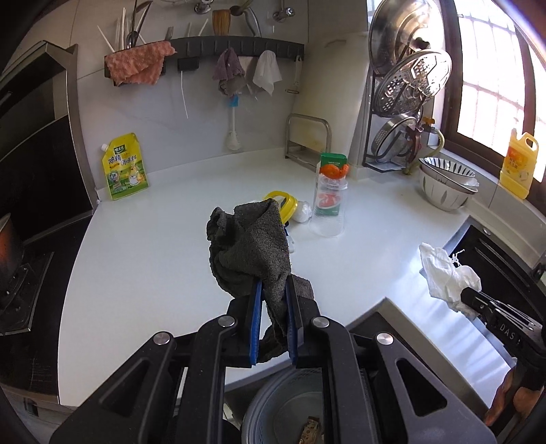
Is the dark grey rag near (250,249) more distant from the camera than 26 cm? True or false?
False.

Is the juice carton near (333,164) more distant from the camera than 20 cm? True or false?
True.

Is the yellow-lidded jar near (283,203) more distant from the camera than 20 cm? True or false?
True.

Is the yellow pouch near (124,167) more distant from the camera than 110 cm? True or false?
False.

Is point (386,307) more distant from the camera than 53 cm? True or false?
False.

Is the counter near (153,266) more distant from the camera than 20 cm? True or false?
True.

